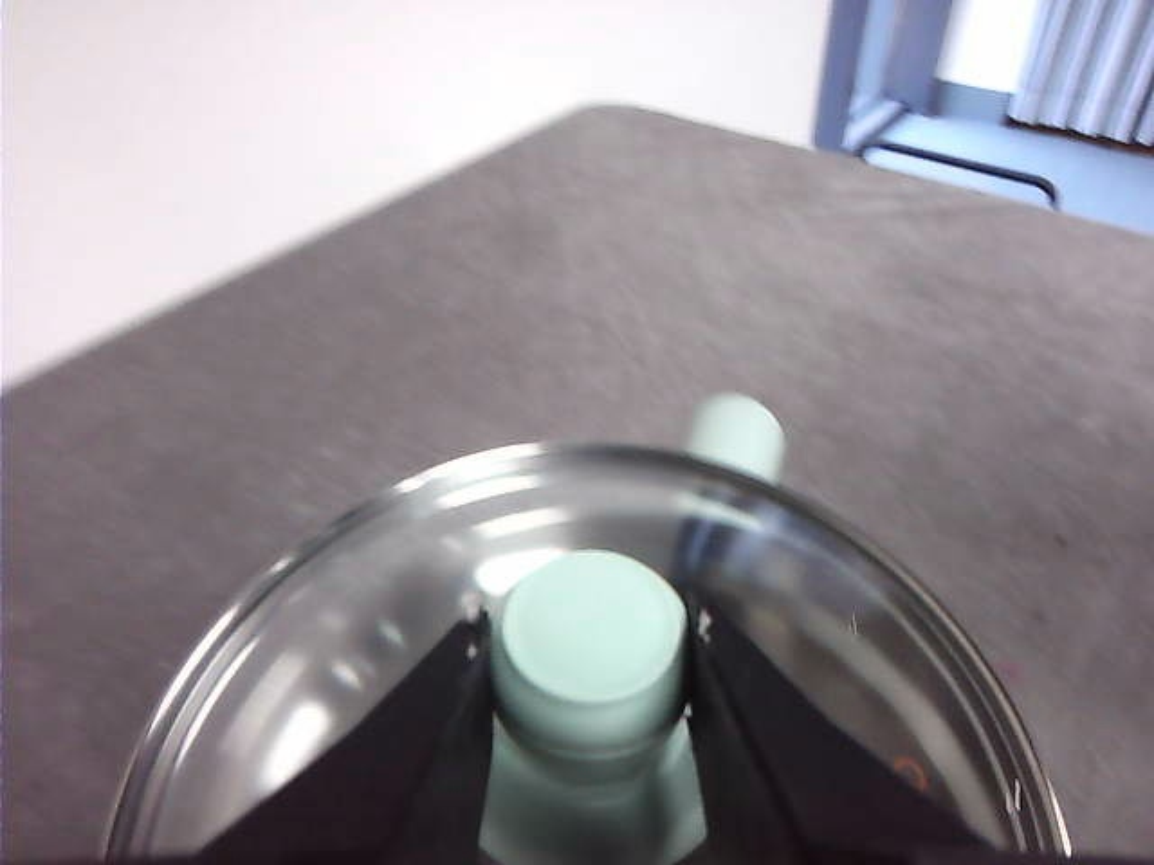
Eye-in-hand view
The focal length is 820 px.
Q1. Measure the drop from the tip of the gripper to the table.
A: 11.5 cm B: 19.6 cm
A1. B

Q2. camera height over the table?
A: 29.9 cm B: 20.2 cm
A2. A

